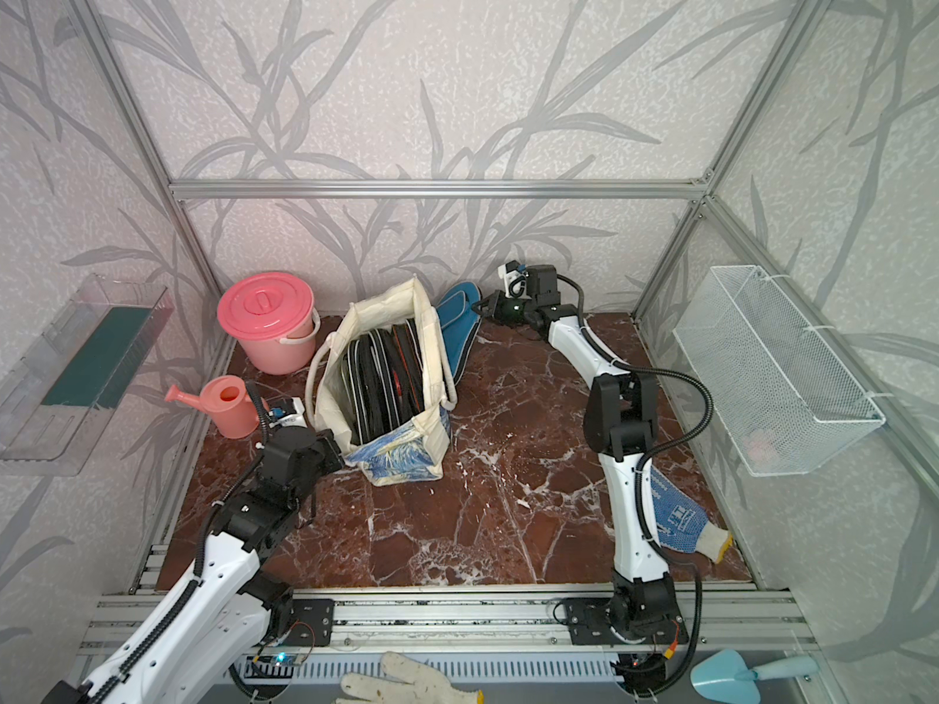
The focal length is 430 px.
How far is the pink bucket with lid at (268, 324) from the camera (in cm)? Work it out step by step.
Real span ≈ 24.6 cm
Endpoints: (268, 274), (268, 374)
Span in the image = 374 - 274 = 100 px
Depth = focal length * real span / span in the image = 430 * 24.6 / 100 = 105.8 cm
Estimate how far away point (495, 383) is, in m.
1.084
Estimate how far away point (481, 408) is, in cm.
103.7
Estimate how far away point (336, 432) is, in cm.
81.4
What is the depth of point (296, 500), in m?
0.611
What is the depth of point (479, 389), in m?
1.072
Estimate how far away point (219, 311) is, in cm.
98.4
